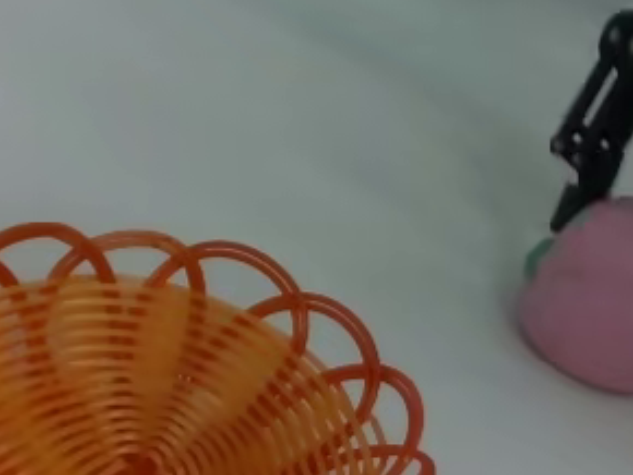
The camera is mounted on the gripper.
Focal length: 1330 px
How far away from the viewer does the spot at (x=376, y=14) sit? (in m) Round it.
Around 0.63 m.
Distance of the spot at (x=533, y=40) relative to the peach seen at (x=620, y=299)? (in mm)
It comes to 289 mm.
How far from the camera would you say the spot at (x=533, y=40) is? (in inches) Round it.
Approximately 26 in.
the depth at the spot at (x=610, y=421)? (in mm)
I'd estimate 403 mm.
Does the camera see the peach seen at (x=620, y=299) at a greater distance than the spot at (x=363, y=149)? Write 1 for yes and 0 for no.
0
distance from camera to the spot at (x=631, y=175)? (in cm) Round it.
About 56 cm.
